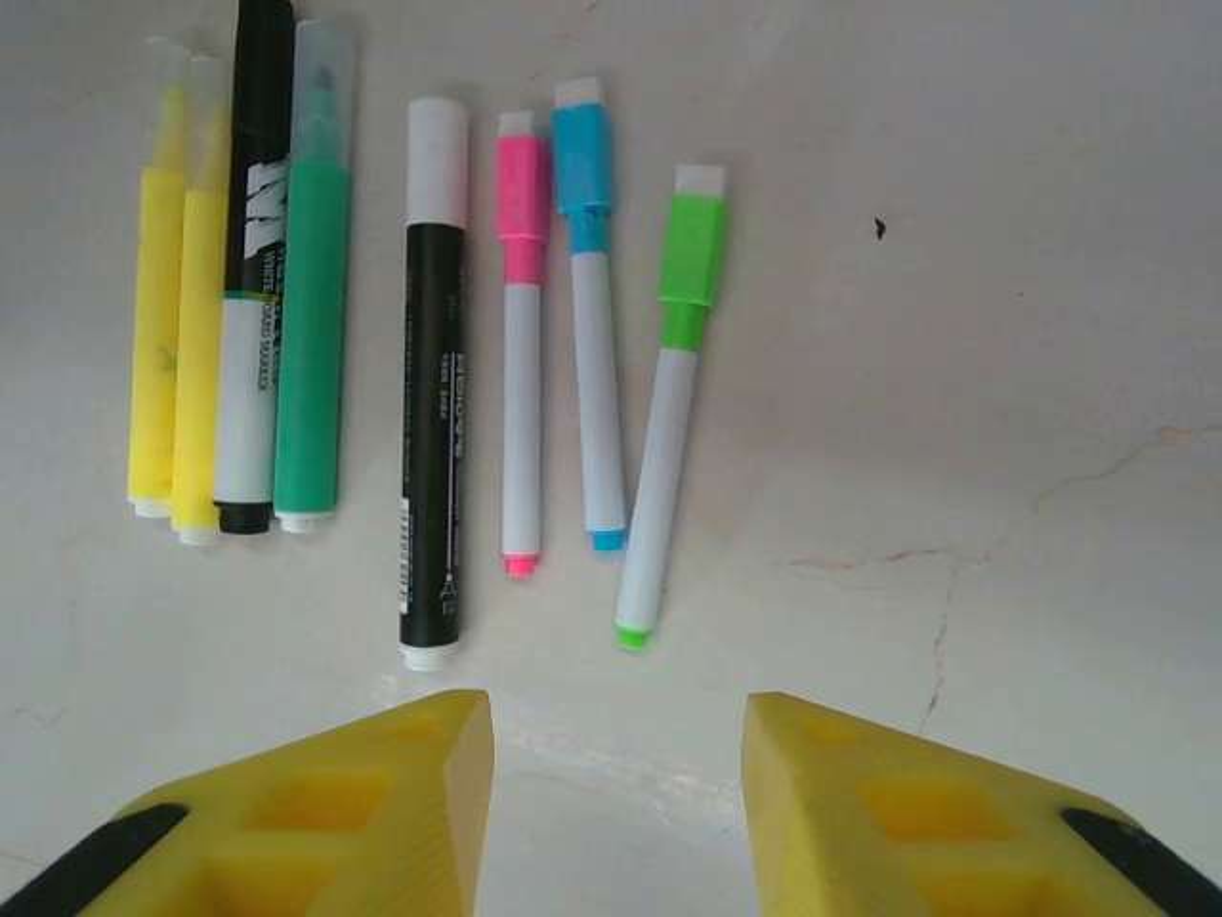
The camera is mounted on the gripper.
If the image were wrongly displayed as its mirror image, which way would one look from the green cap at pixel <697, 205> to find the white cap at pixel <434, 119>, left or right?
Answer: Right
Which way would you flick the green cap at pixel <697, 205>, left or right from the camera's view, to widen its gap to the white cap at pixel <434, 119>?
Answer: Right
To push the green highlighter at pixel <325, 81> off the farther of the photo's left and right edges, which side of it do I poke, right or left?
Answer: Left
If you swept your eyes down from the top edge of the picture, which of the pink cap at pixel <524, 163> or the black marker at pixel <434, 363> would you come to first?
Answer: The pink cap
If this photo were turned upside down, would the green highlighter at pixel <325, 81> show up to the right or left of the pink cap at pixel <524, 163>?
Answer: Right
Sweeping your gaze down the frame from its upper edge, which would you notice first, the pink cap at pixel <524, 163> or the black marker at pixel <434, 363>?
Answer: The pink cap
